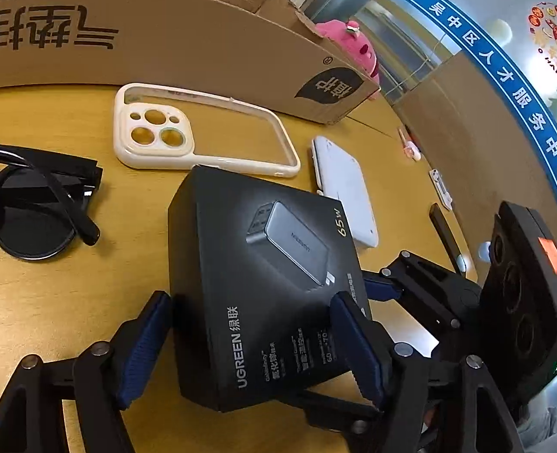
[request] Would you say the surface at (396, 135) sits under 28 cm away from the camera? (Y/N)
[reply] N
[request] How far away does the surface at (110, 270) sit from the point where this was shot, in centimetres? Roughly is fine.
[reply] Its depth is about 11 cm.
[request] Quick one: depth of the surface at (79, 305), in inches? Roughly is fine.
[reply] The camera is 4 in from the surface at (79, 305).
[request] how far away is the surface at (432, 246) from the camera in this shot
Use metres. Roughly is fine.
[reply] Roughly 0.40 m.
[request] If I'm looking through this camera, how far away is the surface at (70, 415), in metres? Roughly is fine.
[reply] Estimated at 0.07 m.
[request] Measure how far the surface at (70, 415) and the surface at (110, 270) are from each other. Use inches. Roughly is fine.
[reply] approx 3 in
